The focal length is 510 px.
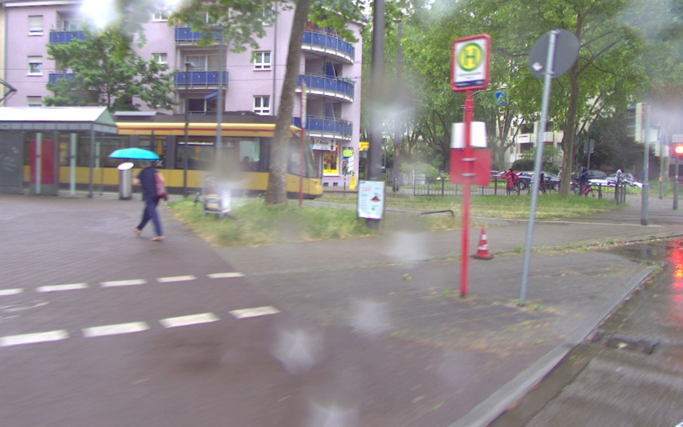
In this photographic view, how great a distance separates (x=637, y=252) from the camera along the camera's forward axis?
10639 millimetres

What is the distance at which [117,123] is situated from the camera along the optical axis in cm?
1920

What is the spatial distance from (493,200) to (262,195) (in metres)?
12.3

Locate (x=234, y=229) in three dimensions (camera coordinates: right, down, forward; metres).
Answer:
(-2.16, 0.32, 10.24)

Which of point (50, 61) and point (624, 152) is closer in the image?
point (50, 61)

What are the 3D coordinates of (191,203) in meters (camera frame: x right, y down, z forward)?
(-3.99, -0.24, 13.36)

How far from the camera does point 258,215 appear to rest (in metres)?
12.3

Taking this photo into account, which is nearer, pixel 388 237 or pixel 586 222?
pixel 388 237

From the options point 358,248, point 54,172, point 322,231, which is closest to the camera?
point 358,248

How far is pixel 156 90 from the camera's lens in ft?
93.7

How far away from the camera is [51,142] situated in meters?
17.0

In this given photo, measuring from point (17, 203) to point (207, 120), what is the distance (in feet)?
23.7

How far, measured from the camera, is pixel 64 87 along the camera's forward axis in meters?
28.3

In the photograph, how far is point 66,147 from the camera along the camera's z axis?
1660cm

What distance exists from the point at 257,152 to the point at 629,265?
42.1 ft

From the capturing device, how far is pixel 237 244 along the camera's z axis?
31.8 ft

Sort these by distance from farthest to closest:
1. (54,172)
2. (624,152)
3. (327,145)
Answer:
(624,152) > (327,145) > (54,172)

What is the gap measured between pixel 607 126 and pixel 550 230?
5679 cm

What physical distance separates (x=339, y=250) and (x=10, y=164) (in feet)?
46.6

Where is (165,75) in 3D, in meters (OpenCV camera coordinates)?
(-10.51, -7.96, 29.38)

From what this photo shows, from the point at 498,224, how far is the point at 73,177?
13.7 meters

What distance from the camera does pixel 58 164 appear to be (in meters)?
19.5
